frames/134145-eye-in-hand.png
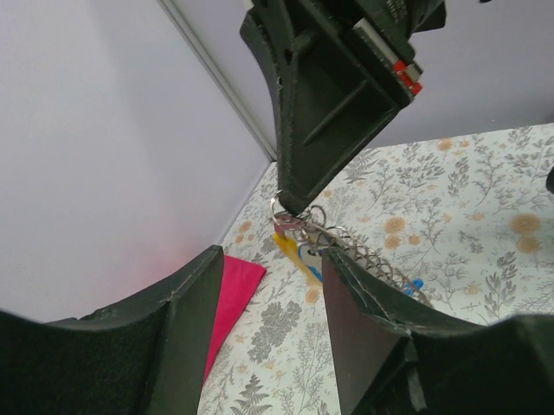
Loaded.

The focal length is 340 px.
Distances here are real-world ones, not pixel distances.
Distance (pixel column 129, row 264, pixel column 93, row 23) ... 520 millimetres
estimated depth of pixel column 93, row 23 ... 699 millimetres
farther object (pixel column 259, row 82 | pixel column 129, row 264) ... Pixel column 259, row 82
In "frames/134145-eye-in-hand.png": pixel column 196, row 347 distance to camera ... 103 millimetres
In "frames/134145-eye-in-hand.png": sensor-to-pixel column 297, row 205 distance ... 173 millimetres
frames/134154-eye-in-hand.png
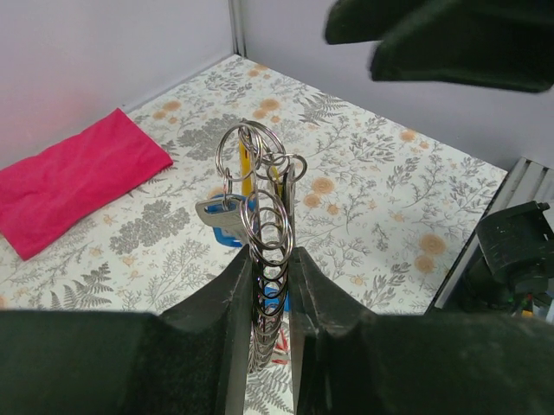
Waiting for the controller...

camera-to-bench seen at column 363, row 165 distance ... 626 millimetres
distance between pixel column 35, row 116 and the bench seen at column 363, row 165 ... 624 millimetres
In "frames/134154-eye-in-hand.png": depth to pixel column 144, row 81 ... 764 millimetres
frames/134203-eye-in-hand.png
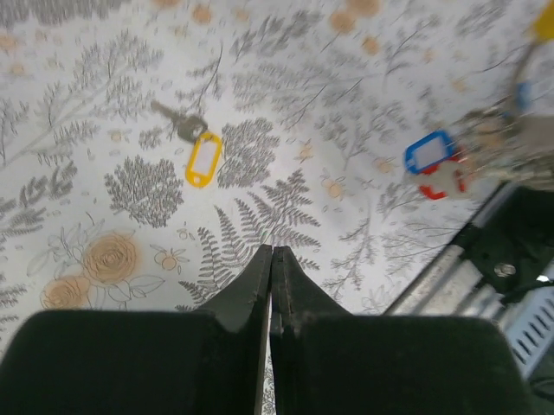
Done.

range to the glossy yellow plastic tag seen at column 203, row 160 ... 287 millimetres
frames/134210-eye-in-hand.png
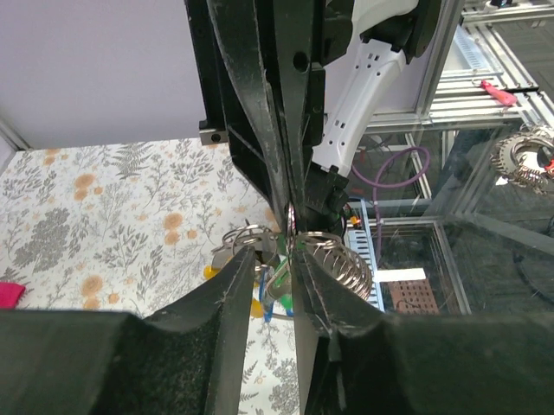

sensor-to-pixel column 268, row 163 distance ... 155 millimetres
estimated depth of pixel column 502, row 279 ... 533 millimetres
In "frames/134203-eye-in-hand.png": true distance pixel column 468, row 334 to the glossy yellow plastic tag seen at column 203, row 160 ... 274 millimetres
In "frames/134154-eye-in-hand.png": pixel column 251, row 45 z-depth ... 906 millimetres
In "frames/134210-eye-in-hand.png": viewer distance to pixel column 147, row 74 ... 738 millimetres
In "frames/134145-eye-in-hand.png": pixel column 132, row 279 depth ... 754 millimetres
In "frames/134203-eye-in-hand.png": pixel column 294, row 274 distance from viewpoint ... 107 millimetres
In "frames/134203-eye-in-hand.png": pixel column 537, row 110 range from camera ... 376 millimetres
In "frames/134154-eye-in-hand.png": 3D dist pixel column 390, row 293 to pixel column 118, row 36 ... 700 millimetres
